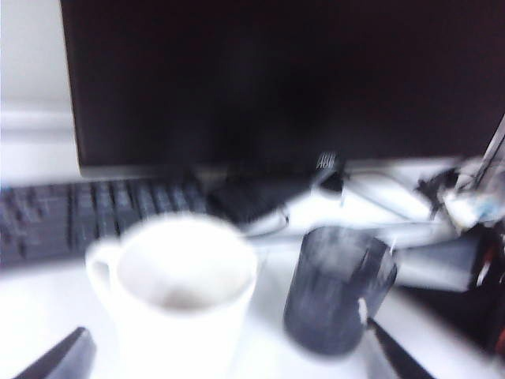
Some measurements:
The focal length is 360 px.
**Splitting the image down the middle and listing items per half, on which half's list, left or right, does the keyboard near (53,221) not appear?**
right

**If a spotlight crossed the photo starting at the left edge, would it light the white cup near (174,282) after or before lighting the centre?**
before

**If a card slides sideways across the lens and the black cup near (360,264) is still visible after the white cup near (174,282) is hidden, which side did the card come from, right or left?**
left

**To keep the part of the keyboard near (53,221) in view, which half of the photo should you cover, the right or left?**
right

